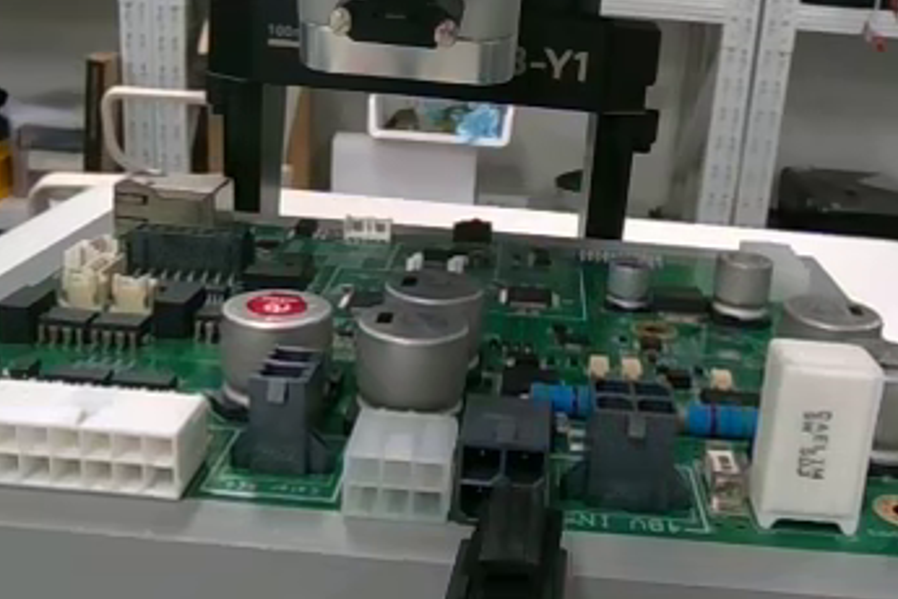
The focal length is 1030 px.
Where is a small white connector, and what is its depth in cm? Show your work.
Pixel: (386, 464)
Endpoints: (344, 460), (450, 471)
Size in the image = √((450 - 344)² + (471 - 460)²) = 107 px
True size ≈ 1.5 cm
Distance = focal length · true size / size in the image = 1030 · 1.5 / 107 = 14.4 cm
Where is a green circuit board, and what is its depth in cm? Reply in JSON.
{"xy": [553, 313], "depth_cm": 22.7}
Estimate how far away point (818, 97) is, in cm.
287.3
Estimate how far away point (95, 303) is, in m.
0.20
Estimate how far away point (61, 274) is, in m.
0.21
